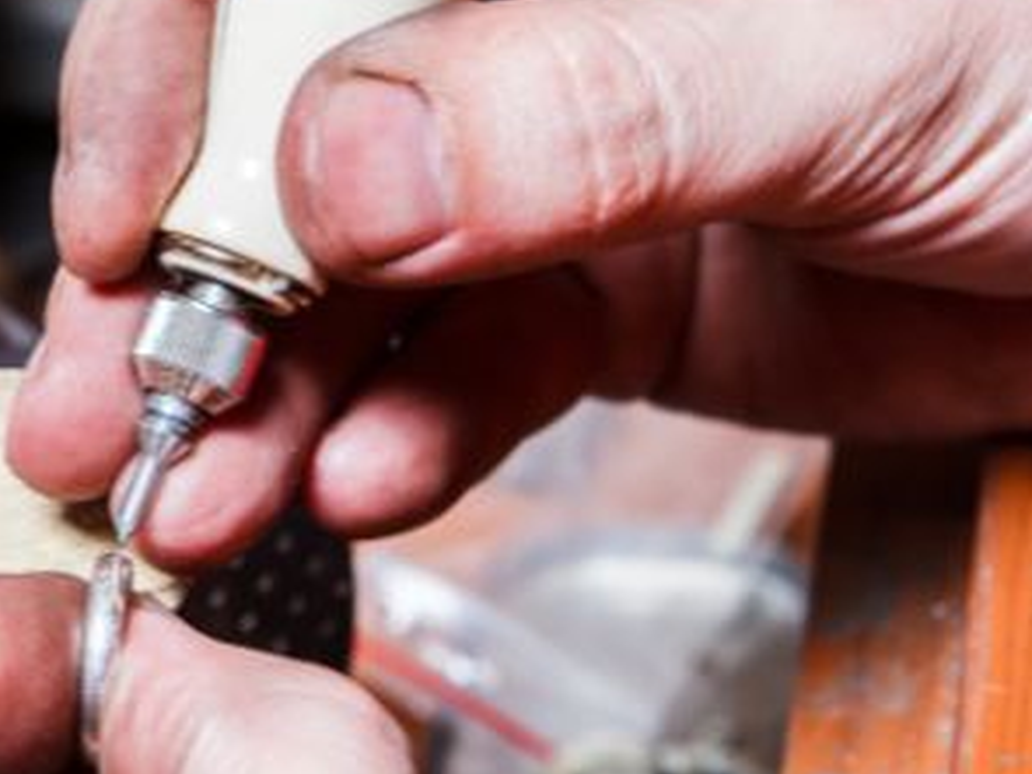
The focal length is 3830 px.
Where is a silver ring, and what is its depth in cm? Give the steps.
Pixel: (99, 642)
Endpoints: (89, 761), (113, 551)
Span in the image = sqrt((113 - 89)^2 + (761 - 551)^2) = 211 px
True span ≈ 2.0 cm
Depth = focal length * true span / span in the image = 3830 * 2.0 / 211 = 36.3 cm
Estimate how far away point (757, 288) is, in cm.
47.8
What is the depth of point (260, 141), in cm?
37.2
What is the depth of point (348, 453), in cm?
41.4
